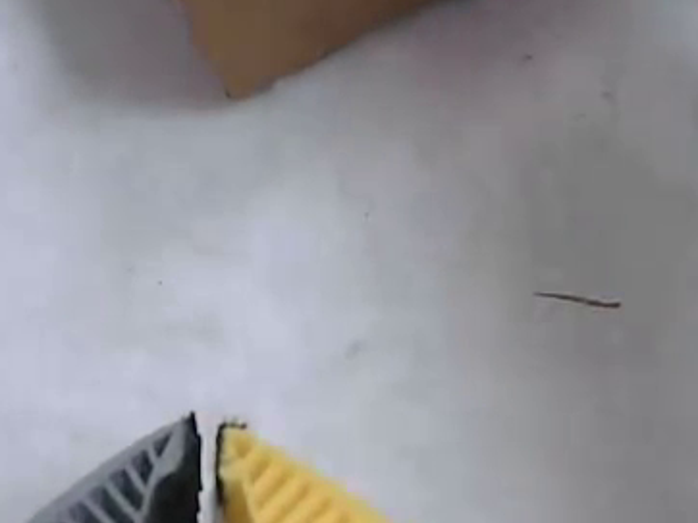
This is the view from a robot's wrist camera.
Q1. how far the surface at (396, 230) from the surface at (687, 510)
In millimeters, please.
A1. about 70 mm

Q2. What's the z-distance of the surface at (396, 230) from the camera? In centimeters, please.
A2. about 17.3 cm

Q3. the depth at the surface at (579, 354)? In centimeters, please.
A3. about 15.8 cm

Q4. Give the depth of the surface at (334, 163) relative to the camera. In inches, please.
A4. about 7.1 in

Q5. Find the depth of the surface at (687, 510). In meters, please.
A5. about 0.146 m

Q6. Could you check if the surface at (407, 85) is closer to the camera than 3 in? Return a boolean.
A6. false

